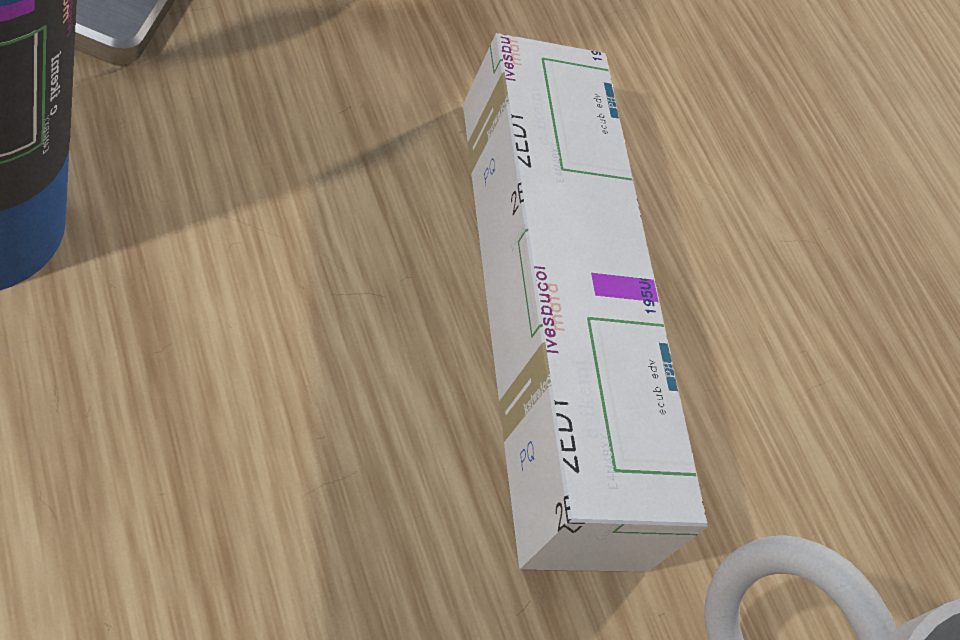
Q1. Depth check: is the spot at (354,33) in front of the box at pixel (575,318) from the camera's point of view? True or false?
A1. false

Q2. How far is the spot at (354,33) away from the box at pixel (575,318) in mm? Reply in plain English.
A2. The spot at (354,33) and the box at pixel (575,318) are 168 millimetres apart.

Q3. Distance of the spot at (586,202) from the lens in mm? Reply in plain English.
A3. Measured from the camera, the spot at (586,202) is 377 millimetres away.

Q4. I'm wondering how far the spot at (571,388) is from the spot at (634,559). In mm, please. Reply in plain English.
A4. The segment joining the spot at (634,559) and the spot at (571,388) has a length of 58 millimetres.

Q5. Estimate how far from the lens the spot at (571,388) is. In mm, please. Reply in plain English.
A5. From where the picture was taken, the spot at (571,388) is about 334 millimetres away.

Q6. Camera-to-spot at (612,171) range in mm? Reply in plain English.
A6. The spot at (612,171) appears at a camera distance of 390 millimetres.

Q7. depth check: the spot at (634,559) beyond the spot at (638,170)? True or false?
A7. false

